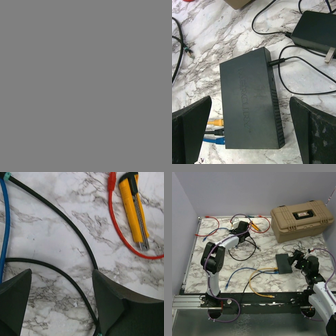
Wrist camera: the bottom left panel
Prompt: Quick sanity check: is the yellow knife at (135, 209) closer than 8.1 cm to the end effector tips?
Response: no

